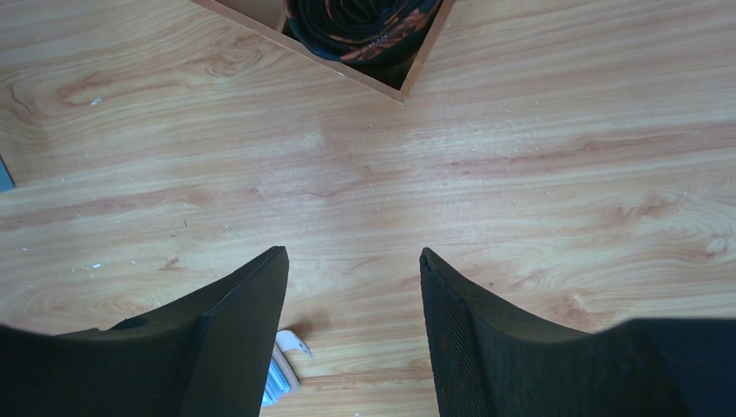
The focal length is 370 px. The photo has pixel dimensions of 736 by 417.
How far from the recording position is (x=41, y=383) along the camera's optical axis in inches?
1.64

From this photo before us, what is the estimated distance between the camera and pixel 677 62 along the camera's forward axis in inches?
9.98

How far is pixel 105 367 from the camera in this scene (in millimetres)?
48

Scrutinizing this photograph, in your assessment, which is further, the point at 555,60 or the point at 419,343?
the point at 419,343

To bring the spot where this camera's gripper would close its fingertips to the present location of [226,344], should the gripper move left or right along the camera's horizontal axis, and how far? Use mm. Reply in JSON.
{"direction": "left", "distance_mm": 26}

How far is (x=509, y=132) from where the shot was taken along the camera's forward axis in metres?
0.277

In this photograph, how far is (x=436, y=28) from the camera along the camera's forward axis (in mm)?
219

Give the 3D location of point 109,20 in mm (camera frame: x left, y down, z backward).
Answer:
(192, -140, -278)

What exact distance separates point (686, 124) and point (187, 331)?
1.111ft

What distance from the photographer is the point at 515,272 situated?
311mm

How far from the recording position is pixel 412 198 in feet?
0.983

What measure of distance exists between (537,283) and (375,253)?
5.46 inches

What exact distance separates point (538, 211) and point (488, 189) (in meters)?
0.044

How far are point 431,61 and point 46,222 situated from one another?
1.201 feet

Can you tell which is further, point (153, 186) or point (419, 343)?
point (419, 343)

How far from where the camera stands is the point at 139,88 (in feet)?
0.957

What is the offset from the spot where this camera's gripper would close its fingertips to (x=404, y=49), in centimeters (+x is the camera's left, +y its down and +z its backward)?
(-2.9, -11.4, -7.3)

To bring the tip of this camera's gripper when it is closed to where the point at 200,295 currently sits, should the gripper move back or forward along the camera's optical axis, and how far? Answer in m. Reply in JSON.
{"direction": "back", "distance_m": 0.055}

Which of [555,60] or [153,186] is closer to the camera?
[555,60]

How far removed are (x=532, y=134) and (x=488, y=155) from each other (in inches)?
1.38

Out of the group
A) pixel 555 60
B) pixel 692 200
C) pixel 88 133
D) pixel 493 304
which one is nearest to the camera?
pixel 493 304

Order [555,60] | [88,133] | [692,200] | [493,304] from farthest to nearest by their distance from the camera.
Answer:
[88,133]
[692,200]
[555,60]
[493,304]

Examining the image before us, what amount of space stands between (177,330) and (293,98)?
241mm

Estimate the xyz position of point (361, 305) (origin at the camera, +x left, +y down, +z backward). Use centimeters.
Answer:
(0.3, 8.8, -33.4)

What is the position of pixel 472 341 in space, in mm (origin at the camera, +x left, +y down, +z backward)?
(-21, 27, -73)

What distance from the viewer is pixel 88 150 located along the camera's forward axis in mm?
312

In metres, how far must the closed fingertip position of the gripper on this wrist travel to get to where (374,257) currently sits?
0.172
